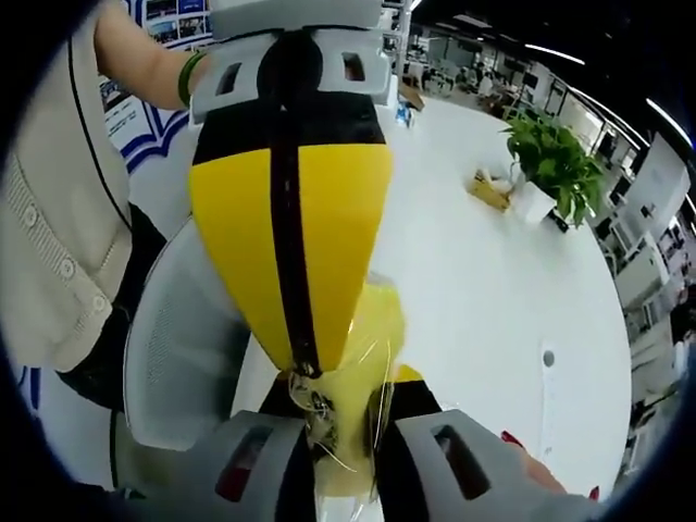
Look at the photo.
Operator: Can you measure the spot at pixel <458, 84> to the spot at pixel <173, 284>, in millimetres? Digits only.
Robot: 6407
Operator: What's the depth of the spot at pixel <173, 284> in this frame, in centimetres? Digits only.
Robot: 26.9
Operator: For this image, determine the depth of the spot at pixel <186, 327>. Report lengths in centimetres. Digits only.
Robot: 28.3
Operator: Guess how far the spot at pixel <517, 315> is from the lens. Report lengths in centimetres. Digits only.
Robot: 38.0
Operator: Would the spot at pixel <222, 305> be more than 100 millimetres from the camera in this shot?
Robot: yep
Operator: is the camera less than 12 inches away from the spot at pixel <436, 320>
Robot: nope
